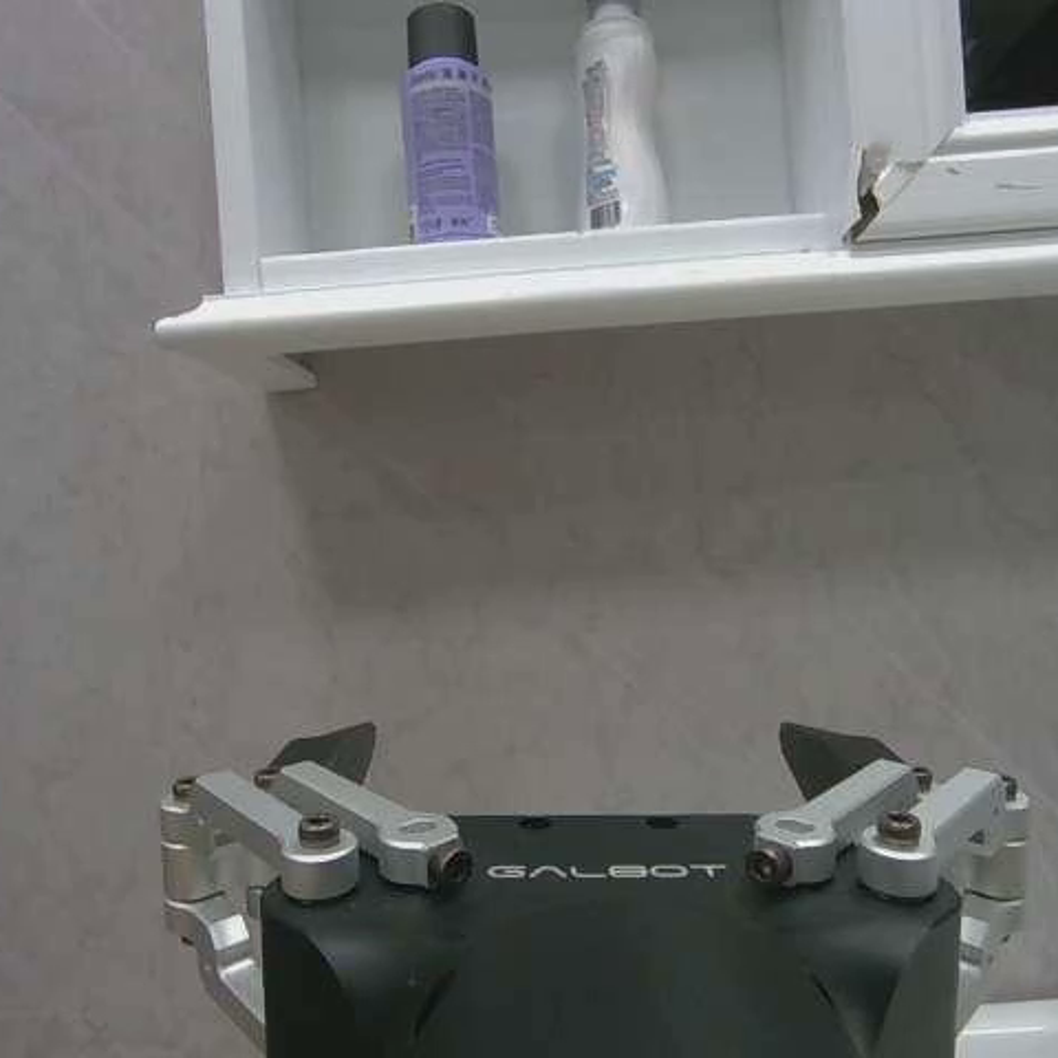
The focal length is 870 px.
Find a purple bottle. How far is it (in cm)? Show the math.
Pixel: (450, 155)
Edge pixels: (404, 124), (492, 118)
Size in the image = √((492 − 404)² + (124 − 118)²) = 88 px
True size ≈ 4.2 cm
Distance from the camera = focal length × true size / size in the image = 870 × 4.2 / 88 = 41.5 cm
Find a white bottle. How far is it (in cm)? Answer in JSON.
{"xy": [627, 197], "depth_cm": 42.9}
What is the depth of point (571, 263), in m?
0.378
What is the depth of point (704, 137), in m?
0.477
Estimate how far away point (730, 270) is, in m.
0.370
